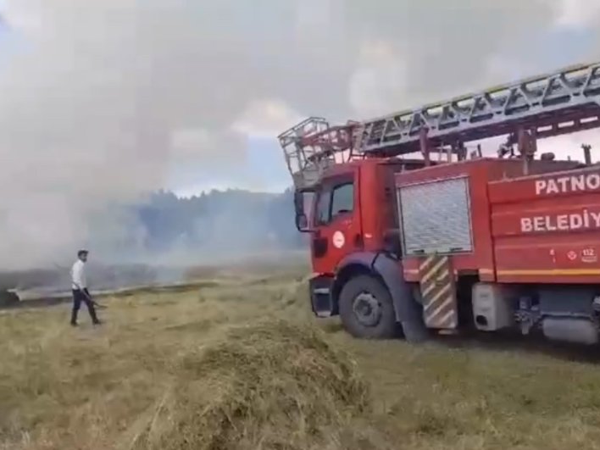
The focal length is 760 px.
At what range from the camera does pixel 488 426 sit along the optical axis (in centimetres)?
613

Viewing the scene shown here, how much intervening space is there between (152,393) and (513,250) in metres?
4.88

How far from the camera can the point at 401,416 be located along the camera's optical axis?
6.37 metres

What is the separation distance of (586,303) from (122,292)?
20952 mm

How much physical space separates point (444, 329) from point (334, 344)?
4513 mm

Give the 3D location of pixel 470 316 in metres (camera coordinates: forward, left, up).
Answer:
(10.70, -2.39, -1.28)

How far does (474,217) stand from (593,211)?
176 cm

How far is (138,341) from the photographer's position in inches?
494

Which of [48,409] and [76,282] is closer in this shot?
[48,409]

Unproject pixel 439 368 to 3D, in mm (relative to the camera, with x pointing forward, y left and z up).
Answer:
(8901, -1624, -1669)

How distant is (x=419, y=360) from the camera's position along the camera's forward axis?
9.53m

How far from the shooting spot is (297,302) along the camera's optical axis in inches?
683

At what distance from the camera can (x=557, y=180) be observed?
29.5 ft

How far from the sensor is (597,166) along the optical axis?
340 inches

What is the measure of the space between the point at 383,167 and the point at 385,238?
1130mm

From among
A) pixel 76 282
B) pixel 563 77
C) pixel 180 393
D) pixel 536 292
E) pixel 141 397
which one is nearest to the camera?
pixel 180 393

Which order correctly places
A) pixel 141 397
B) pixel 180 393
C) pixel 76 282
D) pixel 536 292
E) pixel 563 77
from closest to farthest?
1. pixel 180 393
2. pixel 141 397
3. pixel 536 292
4. pixel 563 77
5. pixel 76 282

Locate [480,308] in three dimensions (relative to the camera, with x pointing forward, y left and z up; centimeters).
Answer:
(998, -236, -109)

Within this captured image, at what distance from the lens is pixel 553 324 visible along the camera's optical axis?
924cm

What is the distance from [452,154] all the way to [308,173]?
8.98ft

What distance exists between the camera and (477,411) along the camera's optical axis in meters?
6.66

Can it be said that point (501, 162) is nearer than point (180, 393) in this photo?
No

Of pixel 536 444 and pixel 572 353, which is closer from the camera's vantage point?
pixel 536 444
